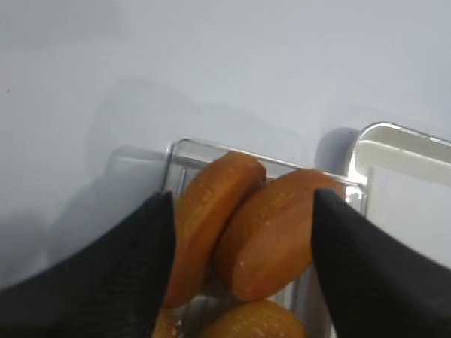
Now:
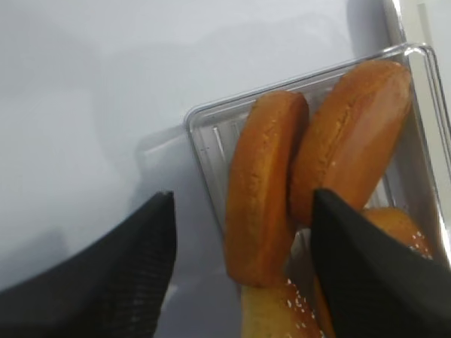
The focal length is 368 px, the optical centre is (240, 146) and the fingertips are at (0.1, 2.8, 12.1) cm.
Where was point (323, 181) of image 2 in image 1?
[253, 233]
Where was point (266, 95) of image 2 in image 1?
[241, 151]
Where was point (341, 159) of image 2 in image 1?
[275, 223]
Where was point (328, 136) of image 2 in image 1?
[272, 200]
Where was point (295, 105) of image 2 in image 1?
[258, 169]
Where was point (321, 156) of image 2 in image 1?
[261, 212]
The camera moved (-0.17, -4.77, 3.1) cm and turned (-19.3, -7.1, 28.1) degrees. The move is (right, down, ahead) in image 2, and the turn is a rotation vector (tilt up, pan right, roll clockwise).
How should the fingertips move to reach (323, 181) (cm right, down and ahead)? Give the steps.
Same point in image 1: (253, 233)
Lens distortion: small
With the camera's turn undone = (253, 233) rotated by (19.3, 7.1, -28.1) degrees = (307, 85)
Parallax in y = 85 - 181 = -96 px
Pixels from centre = 85 - 146 = -61 px
Depth = (focal length · move down - pixels from centre · move ahead) / parallax = (368 · (-4.77) - (-61) · 3.1) / (-96) = (-1755.36 - (-189.1)) / (-96) = -1566.26 / (-96) = 16.3 cm
Right of the camera = (x - centre x) · depth / focal length = (323 - 240) · 16.3 / 368 = 3.7 cm
Down from the camera = (y - centre y) · depth / focal length = (181 - 146) · 16.3 / 368 = 1.6 cm
From the fingertips = (right, down, depth) - fingertips = (3.7, 1.6, 16.3) - (0.1, 2.8, 12.1) = (3.6, -1.2, 4.2) cm
Between the fingers? no
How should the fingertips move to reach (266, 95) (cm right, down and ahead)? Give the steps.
Same point in image 1: (241, 151)
Lens distortion: small
With the camera's turn undone = (241, 151) rotated by (19.3, 7.1, -28.1) degrees = (258, 15)
Parallax in y = 15 - 95 = -80 px
Pixels from centre = 15 - 146 = -131 px
Depth = (focal length · move down - pixels from centre · move ahead) / parallax = (368 · (-4.77) - (-131) · 3.1) / (-80) = (-1755.36 - (-406.1)) / (-80) = -1349.26 / (-80) = 16.9 cm
Right of the camera = (x - centre x) · depth / focal length = (266 - 240) · 16.9 / 368 = 1.2 cm
Down from the camera = (y - centre y) · depth / focal length = (95 - 146) · 16.9 / 368 = -2.3 cm
From the fingertips = (right, down, depth) - fingertips = (1.2, -2.3, 16.9) - (0.1, 2.8, 12.1) = (1.1, -5.1, 4.8) cm
Between the fingers? no
